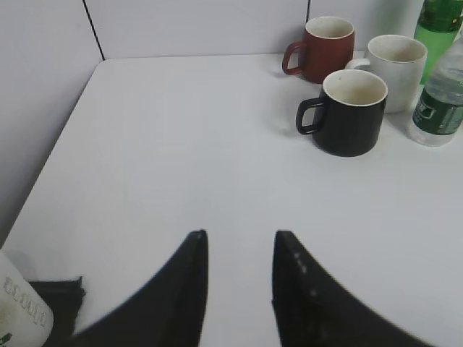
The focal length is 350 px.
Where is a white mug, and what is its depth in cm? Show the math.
Position in the image: (394, 62)
Opposite edges: (368, 42), (416, 90)
Size in the image = √((416 - 368)² + (90 - 42)²) = 68 px
True size ≈ 9.9 cm
Distance = focal length × true size / size in the image = 350 × 9.9 / 68 = 51.0 cm
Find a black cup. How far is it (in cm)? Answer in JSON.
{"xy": [351, 113], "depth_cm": 43.7}
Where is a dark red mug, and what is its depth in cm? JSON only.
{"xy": [322, 46], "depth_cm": 56.4}
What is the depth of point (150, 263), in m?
0.38
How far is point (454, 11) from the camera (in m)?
0.51
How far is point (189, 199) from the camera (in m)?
0.44
